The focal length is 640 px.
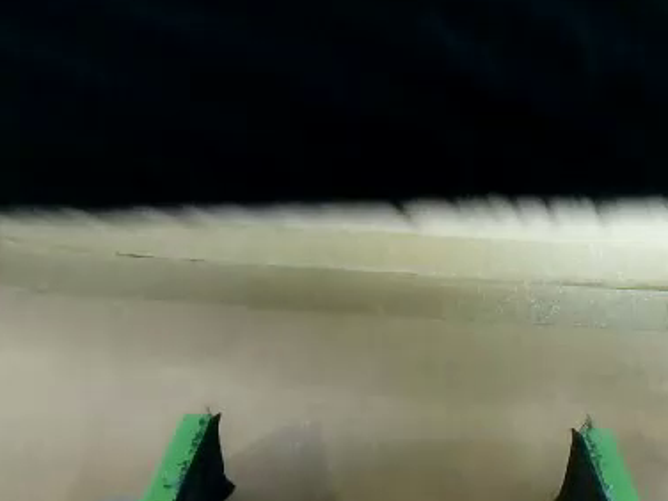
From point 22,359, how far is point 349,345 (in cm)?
9.7

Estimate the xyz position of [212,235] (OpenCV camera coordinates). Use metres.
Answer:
(-0.045, -0.006, 0.233)

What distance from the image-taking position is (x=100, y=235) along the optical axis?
0.760ft

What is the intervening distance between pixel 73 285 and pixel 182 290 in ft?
0.12

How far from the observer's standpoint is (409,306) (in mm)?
195

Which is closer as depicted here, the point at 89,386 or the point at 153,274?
the point at 89,386

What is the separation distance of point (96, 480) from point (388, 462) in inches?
2.80

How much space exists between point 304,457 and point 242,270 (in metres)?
0.08

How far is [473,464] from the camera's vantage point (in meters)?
0.15

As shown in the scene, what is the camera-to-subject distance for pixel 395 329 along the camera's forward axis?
186 millimetres

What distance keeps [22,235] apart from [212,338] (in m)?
0.10

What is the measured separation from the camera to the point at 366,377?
6.69 inches

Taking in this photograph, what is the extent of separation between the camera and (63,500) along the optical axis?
0.447 feet

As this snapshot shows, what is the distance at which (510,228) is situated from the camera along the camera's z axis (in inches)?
9.36

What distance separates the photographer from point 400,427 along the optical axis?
0.16 meters

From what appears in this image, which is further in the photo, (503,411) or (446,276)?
(446,276)

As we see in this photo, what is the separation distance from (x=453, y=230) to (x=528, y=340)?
0.07 metres

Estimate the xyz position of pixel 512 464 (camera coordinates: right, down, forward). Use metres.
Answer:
(0.043, 0.052, 0.147)

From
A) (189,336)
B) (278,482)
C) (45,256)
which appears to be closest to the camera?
(278,482)

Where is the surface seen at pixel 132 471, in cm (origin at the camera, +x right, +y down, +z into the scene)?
(-4.9, 5.3, 14.4)

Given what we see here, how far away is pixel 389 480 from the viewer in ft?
0.47

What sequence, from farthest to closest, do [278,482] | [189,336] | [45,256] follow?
[45,256] > [189,336] > [278,482]

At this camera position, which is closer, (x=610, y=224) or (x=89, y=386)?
(x=89, y=386)
